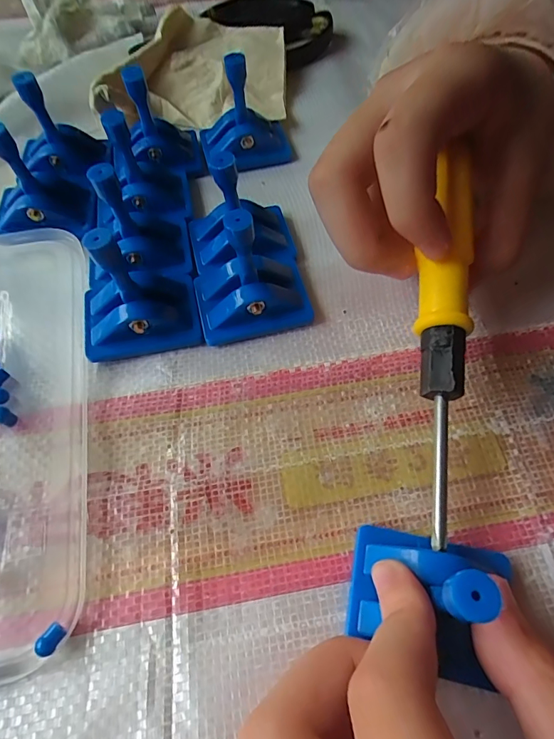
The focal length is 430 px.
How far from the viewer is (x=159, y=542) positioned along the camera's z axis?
0.433ft

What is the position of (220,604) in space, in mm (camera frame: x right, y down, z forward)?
(-16, 69, 124)

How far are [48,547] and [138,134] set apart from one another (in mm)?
195

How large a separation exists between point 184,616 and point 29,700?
0.145ft

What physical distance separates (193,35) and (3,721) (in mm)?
338

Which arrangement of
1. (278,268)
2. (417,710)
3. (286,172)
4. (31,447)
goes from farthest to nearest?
(286,172)
(278,268)
(31,447)
(417,710)

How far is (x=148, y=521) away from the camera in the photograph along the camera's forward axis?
0.443ft

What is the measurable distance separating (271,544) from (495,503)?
0.073m

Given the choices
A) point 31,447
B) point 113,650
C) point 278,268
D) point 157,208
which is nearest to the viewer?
point 113,650

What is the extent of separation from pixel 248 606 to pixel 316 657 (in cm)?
2.9

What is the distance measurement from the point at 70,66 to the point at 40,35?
6.2cm

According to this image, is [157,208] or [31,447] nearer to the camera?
[31,447]

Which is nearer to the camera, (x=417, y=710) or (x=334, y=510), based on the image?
(x=417, y=710)

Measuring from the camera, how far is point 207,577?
0.419ft

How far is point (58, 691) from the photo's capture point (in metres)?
0.115

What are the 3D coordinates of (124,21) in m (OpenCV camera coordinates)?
(-0.106, -0.243, 0.297)

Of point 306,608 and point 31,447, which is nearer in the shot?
point 306,608

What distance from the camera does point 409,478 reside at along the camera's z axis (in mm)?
140

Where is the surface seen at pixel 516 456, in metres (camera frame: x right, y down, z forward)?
(0.080, 0.029, 0.143)

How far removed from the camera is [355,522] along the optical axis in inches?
5.31

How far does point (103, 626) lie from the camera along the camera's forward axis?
0.122 meters

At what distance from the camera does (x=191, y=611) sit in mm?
123

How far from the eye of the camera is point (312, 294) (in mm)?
181
